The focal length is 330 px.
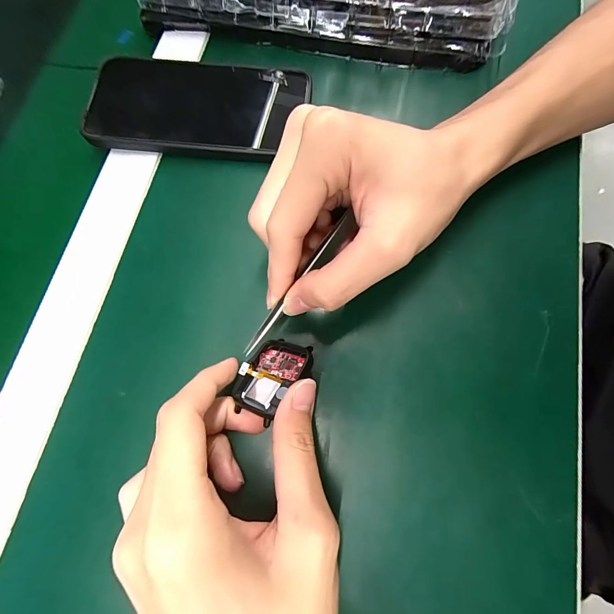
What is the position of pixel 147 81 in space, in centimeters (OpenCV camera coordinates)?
(-12.0, -17.0, 25.2)

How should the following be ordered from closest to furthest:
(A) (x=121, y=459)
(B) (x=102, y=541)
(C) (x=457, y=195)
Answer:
(C) (x=457, y=195) < (B) (x=102, y=541) < (A) (x=121, y=459)

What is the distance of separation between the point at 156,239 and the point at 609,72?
309 mm

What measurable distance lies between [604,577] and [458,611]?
10.16 inches

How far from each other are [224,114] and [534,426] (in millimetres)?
286

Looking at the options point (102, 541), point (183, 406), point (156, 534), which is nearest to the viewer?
point (156, 534)

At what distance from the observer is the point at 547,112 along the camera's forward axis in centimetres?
18.9

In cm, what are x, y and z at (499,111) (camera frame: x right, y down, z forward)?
(10.6, -10.8, 18.4)

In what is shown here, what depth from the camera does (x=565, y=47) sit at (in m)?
0.203

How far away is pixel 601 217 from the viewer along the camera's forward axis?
1.066 metres

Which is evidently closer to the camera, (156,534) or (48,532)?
(156,534)

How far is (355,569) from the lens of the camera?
16.8 cm

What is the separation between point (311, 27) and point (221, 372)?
26.6 cm

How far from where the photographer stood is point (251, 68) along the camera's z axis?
0.258 metres

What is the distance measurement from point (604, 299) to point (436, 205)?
1.046 ft

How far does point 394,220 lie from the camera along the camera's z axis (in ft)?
0.504

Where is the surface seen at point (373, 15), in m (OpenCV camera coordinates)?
(0.048, -0.211, 0.241)

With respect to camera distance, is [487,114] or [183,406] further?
[487,114]

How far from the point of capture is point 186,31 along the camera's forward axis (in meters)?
0.287

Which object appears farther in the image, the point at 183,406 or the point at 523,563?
the point at 523,563

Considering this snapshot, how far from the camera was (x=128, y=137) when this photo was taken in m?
0.239

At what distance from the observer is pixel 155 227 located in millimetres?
255

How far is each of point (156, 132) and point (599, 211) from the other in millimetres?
1345
